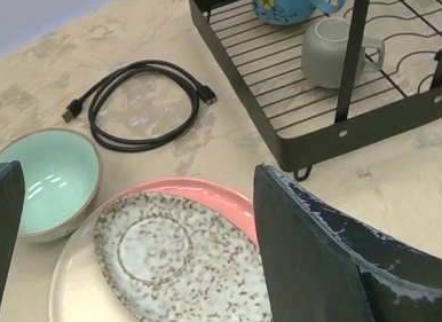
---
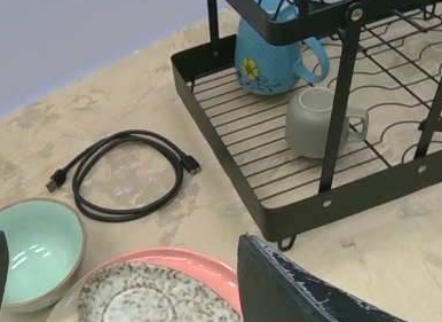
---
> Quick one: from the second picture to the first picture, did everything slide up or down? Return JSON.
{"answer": "up"}
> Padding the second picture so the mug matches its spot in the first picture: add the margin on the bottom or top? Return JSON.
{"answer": "bottom"}
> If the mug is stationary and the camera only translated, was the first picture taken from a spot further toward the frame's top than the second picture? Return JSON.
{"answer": "no"}
